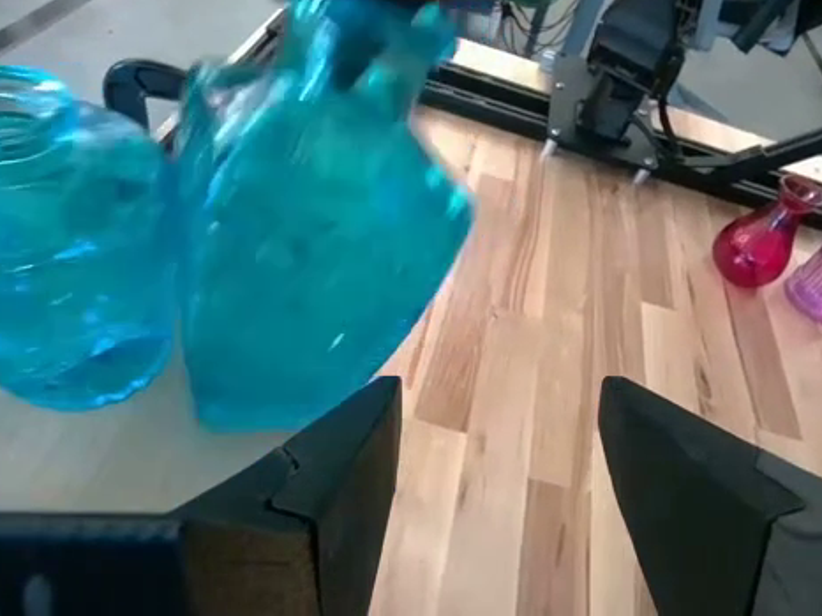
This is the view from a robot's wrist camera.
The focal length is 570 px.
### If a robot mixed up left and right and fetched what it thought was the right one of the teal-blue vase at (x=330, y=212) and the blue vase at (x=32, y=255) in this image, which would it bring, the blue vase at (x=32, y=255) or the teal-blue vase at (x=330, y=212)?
the blue vase

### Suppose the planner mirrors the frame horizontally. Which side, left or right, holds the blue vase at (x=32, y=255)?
right

